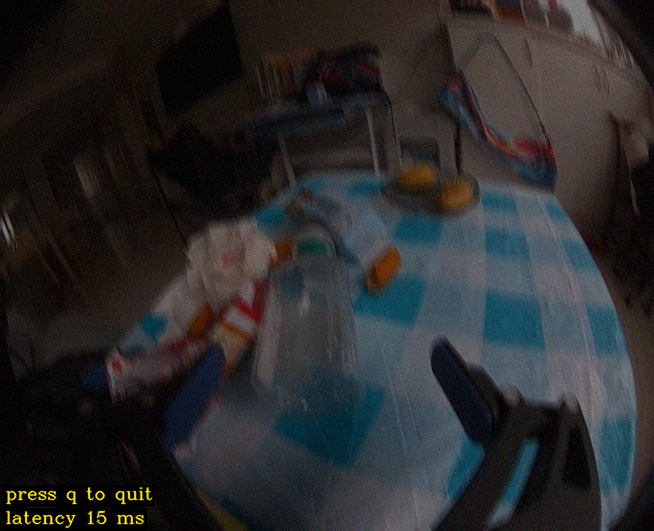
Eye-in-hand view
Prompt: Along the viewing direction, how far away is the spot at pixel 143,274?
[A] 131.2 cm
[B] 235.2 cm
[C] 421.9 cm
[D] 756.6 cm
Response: [A] 131.2 cm

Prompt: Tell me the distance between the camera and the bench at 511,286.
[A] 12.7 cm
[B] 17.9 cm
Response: [B] 17.9 cm

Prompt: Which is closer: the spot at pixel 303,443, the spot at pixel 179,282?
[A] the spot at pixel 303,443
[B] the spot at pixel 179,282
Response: [A] the spot at pixel 303,443

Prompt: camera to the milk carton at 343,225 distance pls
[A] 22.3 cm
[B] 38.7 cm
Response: [A] 22.3 cm

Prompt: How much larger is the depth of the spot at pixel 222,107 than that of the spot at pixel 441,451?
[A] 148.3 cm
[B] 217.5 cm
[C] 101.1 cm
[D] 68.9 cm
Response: [A] 148.3 cm

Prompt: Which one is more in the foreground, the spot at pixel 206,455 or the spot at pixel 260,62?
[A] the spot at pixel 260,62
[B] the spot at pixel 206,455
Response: [B] the spot at pixel 206,455

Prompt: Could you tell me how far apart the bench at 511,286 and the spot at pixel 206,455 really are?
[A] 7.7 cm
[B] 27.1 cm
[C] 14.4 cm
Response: [B] 27.1 cm

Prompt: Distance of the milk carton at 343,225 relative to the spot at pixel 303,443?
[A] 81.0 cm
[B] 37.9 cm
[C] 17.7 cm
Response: [C] 17.7 cm

